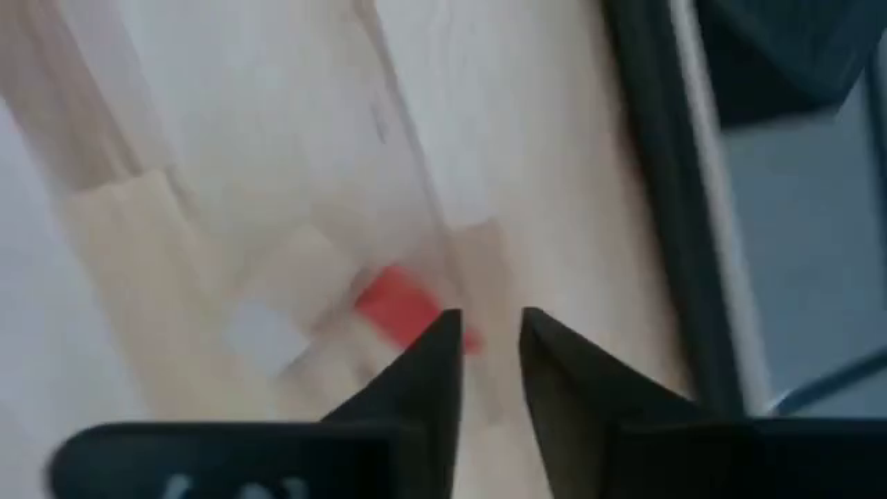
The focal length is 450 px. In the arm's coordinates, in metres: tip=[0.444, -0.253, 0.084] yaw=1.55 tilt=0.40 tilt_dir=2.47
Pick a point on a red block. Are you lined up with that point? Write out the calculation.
Red block: pixel (397, 305)
Where the gripper would land: (426, 287)
Gap right in the picture ≈ -0.012 m
Gap up in the picture ≈ -0.007 m
Picture right, in the arm's axes = (cos(yaw), sin(yaw)) = (cos(1.55), sin(1.55)) = (0.021, 1.000)
Picture up, in the arm's axes = (-sin(yaw), cos(yaw)) = (-1.000, 0.021)
Move = gap right × picture right + gap up × picture up = -0.012 × (0.021, 1.000) + (-0.007) × (-1.000, 0.021) = (0.007, -0.012) m
Target = tip + move = (0.444, -0.253) + (0.007, -0.012) = (0.451, -0.265) m
Distance to move = √(0.007² + (-0.012)²) = 0.014 m
Lined up (within 0.02 m)? 0.014 < 0.02, so yes
